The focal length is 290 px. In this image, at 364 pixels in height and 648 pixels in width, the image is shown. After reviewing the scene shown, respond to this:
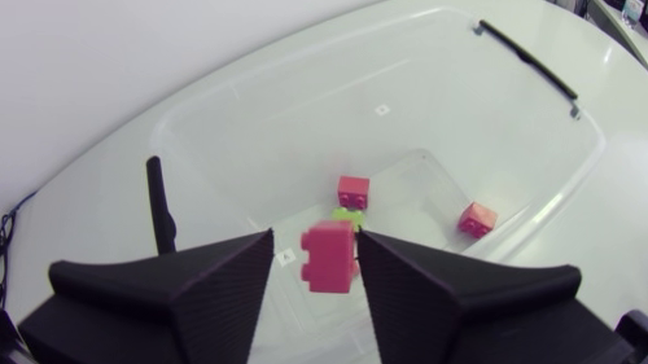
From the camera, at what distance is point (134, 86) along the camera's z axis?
0.43m

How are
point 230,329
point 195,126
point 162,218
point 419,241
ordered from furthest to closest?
point 419,241 → point 195,126 → point 162,218 → point 230,329

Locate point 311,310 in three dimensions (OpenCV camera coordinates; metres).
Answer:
(-0.012, 0.130, 0.277)

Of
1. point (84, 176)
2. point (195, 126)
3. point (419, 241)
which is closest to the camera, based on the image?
point (195, 126)

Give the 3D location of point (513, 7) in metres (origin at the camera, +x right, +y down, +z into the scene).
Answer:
(0.491, -0.430, 0.532)

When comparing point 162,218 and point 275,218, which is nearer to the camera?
point 162,218

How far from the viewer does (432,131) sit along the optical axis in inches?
13.47

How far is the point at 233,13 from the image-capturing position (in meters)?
0.44

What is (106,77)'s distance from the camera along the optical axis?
382mm

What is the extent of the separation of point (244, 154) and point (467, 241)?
24.5 cm

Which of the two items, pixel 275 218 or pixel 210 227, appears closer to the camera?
pixel 210 227

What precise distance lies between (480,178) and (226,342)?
0.34m

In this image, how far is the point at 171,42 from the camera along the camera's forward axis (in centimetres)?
41.2

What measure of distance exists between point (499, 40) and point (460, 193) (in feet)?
0.60

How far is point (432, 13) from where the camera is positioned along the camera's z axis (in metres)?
0.21

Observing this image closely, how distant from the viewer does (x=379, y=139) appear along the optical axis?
0.34 metres

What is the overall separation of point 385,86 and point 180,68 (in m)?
0.40

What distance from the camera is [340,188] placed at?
303 millimetres

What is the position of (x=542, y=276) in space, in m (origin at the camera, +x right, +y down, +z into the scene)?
(0.044, 0.020, 0.045)

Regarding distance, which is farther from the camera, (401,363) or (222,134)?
(222,134)

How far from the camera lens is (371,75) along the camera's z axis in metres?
0.24

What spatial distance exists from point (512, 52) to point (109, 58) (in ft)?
1.81

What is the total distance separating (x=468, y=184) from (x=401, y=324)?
0.984 ft
